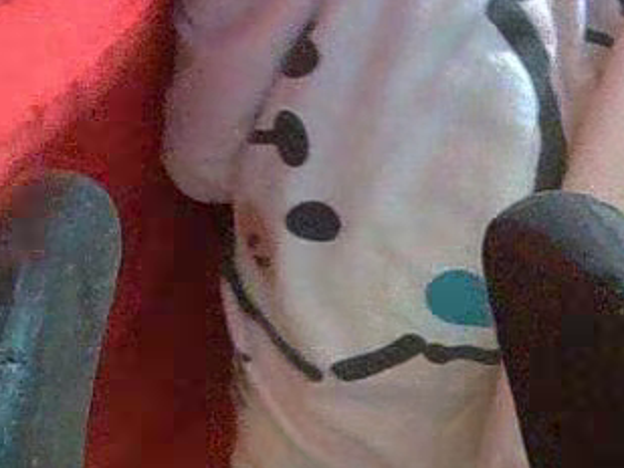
Measured from the camera, the closer of the spot at pixel 31,325 and the spot at pixel 245,452 is the spot at pixel 31,325.
The distance from the spot at pixel 400,243 to the spot at pixel 316,65 is 6.8 cm.
The image puts the spot at pixel 517,341 at a depth of 9.9 cm.
The spot at pixel 586,414 has a depth from the camera of 8.2 cm.
The spot at pixel 31,325 lies at a distance from the spot at pixel 586,414 of about 5.3 cm.
